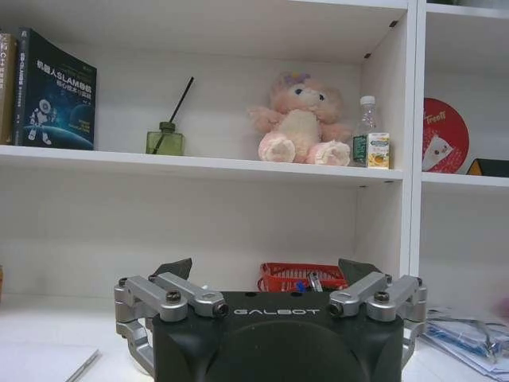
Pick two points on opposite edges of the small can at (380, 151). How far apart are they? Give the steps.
True size ≈ 4.4 cm
Edges: (367, 151), (389, 151)
Size in the image = 389 - 367 = 22 px
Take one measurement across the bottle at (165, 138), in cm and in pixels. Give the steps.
True size ≈ 9.2 cm
Edges: (147, 137), (183, 139)
Size in the image = √((183 - 147)² + (139 - 137)²) = 36 px
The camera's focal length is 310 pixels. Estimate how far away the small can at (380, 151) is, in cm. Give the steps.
Depth = focal length · true size / size in the image = 310 · 4.4 / 22 = 62.0 cm
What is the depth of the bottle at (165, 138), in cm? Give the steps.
Depth = focal length · true size / size in the image = 310 · 9.2 / 36 = 79.2 cm
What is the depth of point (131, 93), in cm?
83.2
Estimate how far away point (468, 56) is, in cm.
77.7
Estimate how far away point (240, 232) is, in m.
0.83
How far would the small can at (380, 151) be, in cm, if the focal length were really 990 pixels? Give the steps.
Depth = focal length · true size / size in the image = 990 · 4.4 / 22 = 198.0 cm
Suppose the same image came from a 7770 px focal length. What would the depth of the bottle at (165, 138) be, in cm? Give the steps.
Depth = focal length · true size / size in the image = 7770 · 9.2 / 36 = 1985.7 cm
